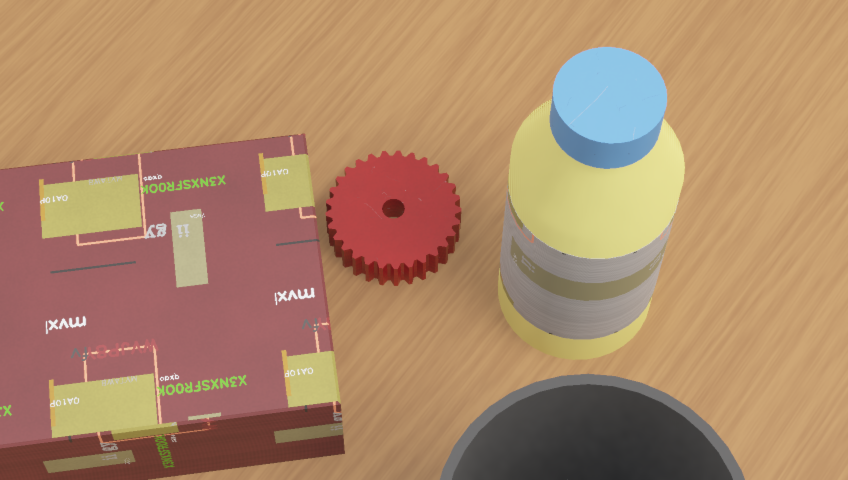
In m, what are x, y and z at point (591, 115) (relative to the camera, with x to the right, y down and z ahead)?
(0.044, -0.032, 0.468)

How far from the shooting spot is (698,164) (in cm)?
59.4

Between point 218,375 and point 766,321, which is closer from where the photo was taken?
point 218,375

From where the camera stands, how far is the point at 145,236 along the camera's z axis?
0.534 m

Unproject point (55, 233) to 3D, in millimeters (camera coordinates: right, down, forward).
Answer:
(-110, -2, 535)

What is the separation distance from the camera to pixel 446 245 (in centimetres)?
56.5

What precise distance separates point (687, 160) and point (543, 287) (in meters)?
0.097

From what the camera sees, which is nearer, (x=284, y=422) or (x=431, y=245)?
(x=284, y=422)

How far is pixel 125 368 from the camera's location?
1.686ft

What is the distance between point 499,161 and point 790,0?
122 mm

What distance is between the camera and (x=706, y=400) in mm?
554

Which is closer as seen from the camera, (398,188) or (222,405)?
(222,405)

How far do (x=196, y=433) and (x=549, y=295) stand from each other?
4.33 inches

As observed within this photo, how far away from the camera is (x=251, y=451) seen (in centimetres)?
53.2

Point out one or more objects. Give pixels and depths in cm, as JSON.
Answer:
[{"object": "bottle", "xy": [589, 207], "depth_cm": 48.4}]

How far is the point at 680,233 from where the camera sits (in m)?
0.582

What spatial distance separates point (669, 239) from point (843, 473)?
93mm

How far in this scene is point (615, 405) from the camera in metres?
0.484
